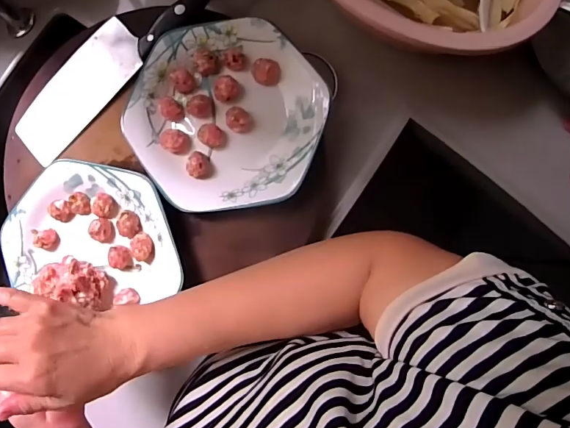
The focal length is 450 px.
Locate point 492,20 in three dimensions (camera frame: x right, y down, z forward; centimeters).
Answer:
(25.0, -21.1, 45.2)

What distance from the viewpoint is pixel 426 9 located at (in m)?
0.445

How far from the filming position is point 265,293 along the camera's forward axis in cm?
33.1

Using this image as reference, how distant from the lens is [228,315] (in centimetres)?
32.5

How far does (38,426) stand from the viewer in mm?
304

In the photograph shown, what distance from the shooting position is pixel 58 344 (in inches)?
10.84

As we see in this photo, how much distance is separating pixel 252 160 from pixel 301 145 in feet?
0.175

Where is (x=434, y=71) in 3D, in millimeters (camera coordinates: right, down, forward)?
(186, -165, 508)

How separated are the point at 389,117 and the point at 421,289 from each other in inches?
11.85

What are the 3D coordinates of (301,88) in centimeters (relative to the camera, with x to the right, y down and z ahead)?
(1.9, -12.8, 45.6)

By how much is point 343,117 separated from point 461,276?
32.5 centimetres

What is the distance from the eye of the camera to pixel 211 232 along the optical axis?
0.466 m

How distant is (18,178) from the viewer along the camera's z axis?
18.29 inches

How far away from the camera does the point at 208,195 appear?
0.446m

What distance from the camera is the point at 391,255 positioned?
32.8 cm

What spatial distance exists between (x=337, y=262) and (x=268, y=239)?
0.503 ft
